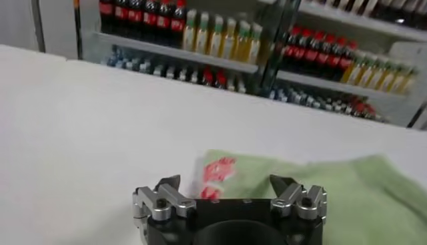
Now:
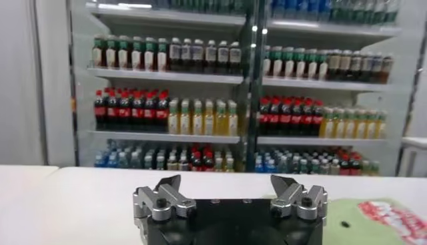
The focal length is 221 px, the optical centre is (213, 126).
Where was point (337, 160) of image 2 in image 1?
[350, 110]
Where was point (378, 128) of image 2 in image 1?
[405, 84]
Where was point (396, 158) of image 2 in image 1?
[411, 117]
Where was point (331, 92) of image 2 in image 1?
[367, 35]
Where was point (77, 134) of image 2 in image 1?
[79, 33]
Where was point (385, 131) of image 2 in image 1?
[410, 88]
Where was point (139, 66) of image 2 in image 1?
out of view
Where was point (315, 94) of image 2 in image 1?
[351, 32]
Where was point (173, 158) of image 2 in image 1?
[183, 77]
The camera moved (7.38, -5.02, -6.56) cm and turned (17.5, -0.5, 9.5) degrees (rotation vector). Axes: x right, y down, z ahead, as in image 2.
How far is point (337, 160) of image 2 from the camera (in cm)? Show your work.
In image 1: (350, 110)
Lens distortion: small
Without the rotation = (350, 110) rotated by (-17.5, 0.5, -9.5) degrees = (355, 155)
Shift in x = 355 - 337 = 18 px
Pixels from centre = 355 - 213 = 142 px
Depth = (focal length * move right - pixels from centre * move ahead) / shift = (221 * 7.38 - 142 * (-6.56)) / 18 = (1630.98 - (-931.52)) / 18 = 2562.5 / 18 = 142.4 cm
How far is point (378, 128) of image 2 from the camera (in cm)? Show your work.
In image 1: (405, 84)
Lens distortion: small
Without the rotation = (405, 84) rotated by (-17.5, 0.5, -9.5) degrees = (398, 121)
Shift in x = 398 - 378 = 20 px
Pixels from centre = 398 - 213 = 185 px
Depth = (focal length * move right - pixels from centre * move ahead) / shift = (221 * 7.38 - 185 * (-6.56)) / 20 = (1630.98 - (-1213.6)) / 20 = 2844.58 / 20 = 142.2 cm
